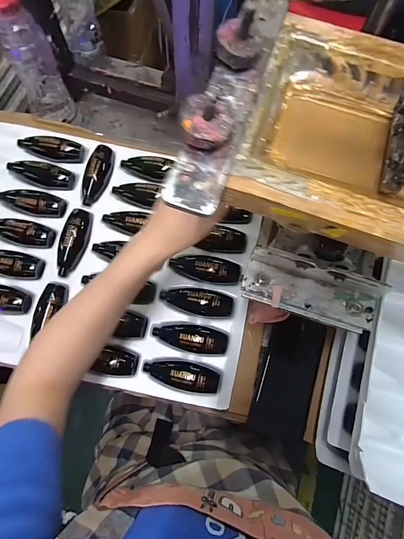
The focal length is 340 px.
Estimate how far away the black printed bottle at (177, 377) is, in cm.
44.4
